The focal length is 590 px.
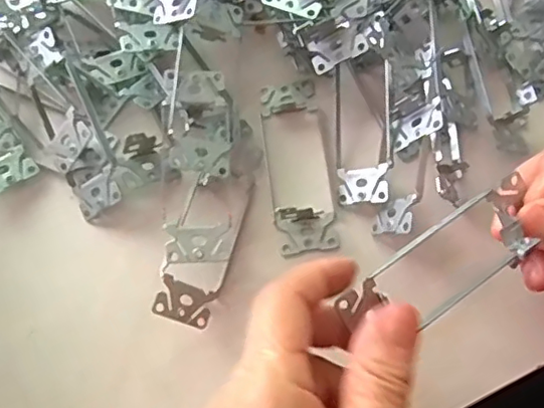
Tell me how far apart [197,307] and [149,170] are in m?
0.084

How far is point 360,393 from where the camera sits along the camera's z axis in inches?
8.40

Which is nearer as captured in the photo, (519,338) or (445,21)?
(519,338)

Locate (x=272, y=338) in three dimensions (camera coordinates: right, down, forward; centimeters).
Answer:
(0.0, 5.0, 21.9)

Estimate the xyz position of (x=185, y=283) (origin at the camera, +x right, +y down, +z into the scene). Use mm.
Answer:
(-45, 42, 311)

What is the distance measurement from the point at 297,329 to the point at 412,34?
162 millimetres

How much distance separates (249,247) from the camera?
0.332 meters

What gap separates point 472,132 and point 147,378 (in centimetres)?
22.9

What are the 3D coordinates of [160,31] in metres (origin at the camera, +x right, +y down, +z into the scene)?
(-0.062, -0.096, 0.330)

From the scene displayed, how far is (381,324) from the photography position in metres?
0.224

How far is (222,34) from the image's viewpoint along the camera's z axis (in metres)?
0.340

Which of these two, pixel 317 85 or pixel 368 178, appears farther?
pixel 317 85

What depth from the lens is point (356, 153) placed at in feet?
1.139

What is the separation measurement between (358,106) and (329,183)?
0.055 metres

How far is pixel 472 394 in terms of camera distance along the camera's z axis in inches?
12.08

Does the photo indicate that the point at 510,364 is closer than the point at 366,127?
Yes

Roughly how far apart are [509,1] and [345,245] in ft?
0.624

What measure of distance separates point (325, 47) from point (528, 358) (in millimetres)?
204

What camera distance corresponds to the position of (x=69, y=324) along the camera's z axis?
32.2 centimetres

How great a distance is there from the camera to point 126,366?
318mm

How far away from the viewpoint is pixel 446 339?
317 mm
